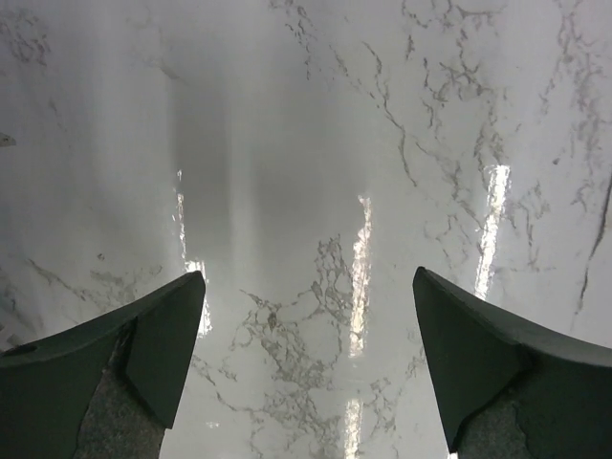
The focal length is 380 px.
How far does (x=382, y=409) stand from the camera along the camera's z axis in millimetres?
227

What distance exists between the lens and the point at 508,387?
7.8cm

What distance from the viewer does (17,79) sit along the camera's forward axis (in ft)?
0.488

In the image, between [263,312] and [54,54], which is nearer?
[54,54]

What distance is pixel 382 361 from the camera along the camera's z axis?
0.215 meters

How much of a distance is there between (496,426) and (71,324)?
190 mm

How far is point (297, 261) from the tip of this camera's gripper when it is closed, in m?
0.040

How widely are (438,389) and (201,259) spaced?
11.9 cm

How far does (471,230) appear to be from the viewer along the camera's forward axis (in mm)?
196

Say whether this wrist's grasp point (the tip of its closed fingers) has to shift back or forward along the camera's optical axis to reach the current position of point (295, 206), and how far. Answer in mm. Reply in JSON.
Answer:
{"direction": "forward", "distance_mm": 31}

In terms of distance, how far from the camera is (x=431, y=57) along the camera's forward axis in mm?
167

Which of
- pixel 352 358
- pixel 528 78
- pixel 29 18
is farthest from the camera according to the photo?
pixel 352 358

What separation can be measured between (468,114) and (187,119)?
0.129 metres

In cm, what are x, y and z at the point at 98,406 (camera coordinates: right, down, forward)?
(-4.3, 3.6, 7.5)

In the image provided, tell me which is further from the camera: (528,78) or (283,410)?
(283,410)

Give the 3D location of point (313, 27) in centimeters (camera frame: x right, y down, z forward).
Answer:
(0.1, -8.6, 15.6)

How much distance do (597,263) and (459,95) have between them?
132 millimetres

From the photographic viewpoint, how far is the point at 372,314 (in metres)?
0.204

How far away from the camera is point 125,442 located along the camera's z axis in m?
0.086

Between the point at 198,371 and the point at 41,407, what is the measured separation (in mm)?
150

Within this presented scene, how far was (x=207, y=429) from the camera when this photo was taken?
21.5 centimetres

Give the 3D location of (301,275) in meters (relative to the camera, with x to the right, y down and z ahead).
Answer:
(-0.005, 0.023, 0.192)

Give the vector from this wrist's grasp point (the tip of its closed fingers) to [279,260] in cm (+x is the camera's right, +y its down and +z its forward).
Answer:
(-1.4, -0.4, 3.8)

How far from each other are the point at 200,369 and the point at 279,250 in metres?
0.081

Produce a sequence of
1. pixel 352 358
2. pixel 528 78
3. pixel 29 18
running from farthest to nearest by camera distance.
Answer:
pixel 352 358 → pixel 528 78 → pixel 29 18

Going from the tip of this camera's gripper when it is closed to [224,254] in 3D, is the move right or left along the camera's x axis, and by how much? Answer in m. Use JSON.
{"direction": "left", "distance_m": 0.041}

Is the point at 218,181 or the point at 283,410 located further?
the point at 283,410
